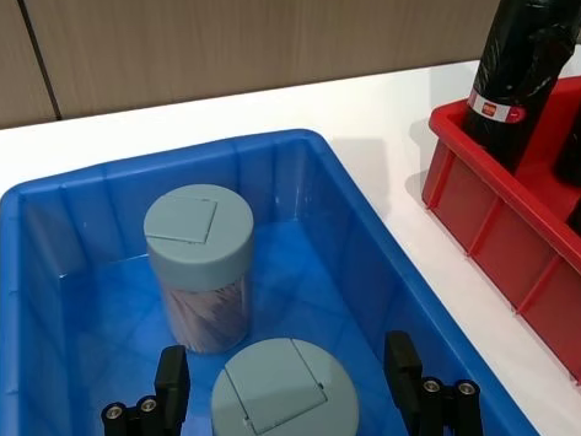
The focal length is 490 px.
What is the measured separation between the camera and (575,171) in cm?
36.4

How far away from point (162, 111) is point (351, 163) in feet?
0.566

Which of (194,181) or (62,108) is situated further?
(62,108)

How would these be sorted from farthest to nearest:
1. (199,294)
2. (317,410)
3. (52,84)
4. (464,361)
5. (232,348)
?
(52,84) > (232,348) > (199,294) > (464,361) > (317,410)

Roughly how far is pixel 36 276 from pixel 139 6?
0.762 feet

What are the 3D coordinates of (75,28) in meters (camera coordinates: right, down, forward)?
(-0.165, -0.145, 0.355)

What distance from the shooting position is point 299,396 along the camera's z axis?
16.3cm

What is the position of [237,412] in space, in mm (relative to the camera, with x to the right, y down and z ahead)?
(-17, 63, 159)

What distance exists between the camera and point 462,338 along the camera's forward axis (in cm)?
20.0

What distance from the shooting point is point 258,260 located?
1.008 feet

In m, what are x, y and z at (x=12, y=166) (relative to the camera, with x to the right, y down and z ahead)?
(-0.213, -0.039, 0.357)

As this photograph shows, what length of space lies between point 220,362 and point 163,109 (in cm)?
24.9

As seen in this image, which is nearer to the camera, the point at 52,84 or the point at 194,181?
the point at 194,181

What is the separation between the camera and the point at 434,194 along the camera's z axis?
0.340 metres

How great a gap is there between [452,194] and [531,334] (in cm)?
9.6

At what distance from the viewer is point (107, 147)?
1.247ft

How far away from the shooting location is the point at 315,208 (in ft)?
0.985

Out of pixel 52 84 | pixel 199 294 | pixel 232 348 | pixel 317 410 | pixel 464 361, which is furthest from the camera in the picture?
pixel 52 84

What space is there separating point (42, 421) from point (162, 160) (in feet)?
0.454

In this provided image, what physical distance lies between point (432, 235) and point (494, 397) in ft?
0.542

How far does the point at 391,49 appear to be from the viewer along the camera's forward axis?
18.83 inches

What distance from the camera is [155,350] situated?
25.9 cm
